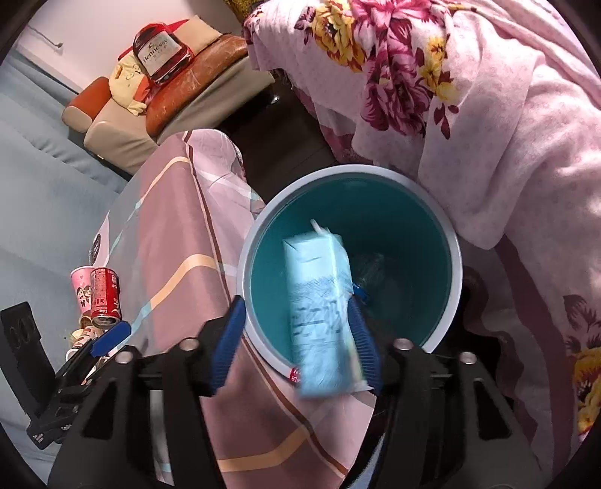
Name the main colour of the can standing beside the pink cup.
Red
Tell me: point (213, 192) or the light blue drink carton at (323, 316), which is nearer the camera?
the light blue drink carton at (323, 316)
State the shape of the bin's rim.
Round
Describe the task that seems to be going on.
Throwing a drink carton into a bin
Depth reading at point (232, 400)?
16.2 centimetres
Distance of point (360, 134) from the lens?
26.3 centimetres
